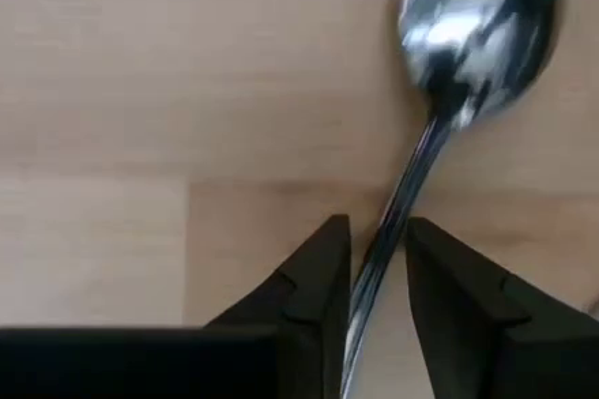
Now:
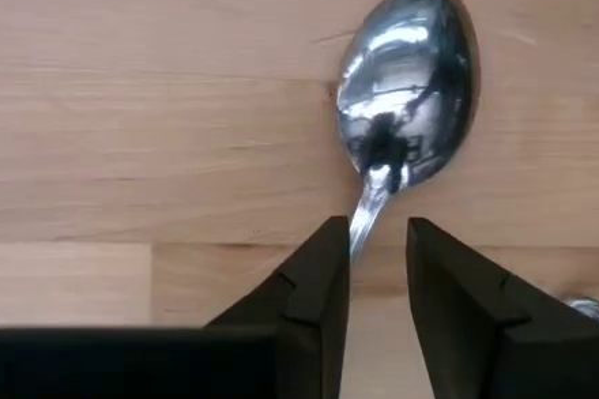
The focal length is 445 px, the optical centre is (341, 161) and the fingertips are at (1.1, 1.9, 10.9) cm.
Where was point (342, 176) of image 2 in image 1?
[406, 104]
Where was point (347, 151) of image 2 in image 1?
[408, 80]
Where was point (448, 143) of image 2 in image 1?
[521, 78]
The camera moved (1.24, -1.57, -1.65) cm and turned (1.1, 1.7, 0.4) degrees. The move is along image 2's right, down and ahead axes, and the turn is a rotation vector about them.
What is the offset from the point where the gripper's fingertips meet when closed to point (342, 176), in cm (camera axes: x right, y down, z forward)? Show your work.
Same point in image 1: (406, 104)
Lens distortion: small
With the camera's turn undone = (406, 104) rotated by (-1.1, -1.7, -0.4) degrees = (392, 112)
Disparity in y = 112 − 176 = -64 px
Pixels from centre = 112 − 161 = -49 px
Depth = (focal length × move down − pixels from centre × move ahead) ÷ disparity = (445 × (-1.57) − (-49) × (-1.65)) ÷ (-64) = (-698.65 − 80.85) ÷ (-64) = -779.5 ÷ (-64) = 12.2 cm
Right of the camera = (x − centre x) × depth ÷ focal length = (342 − 341) × 12.2 ÷ 445 = 0.0 cm
Down from the camera = (y − centre y) × depth ÷ focal length = (176 − 161) × 12.2 ÷ 445 = 0.4 cm
From the fingertips = (right, down, depth) − fingertips = (0.0, 0.4, 12.2) − (1.1, 1.9, 10.9) = (-1.1, -1.5, 1.3) cm
Would closing now pinch that exact spot? no
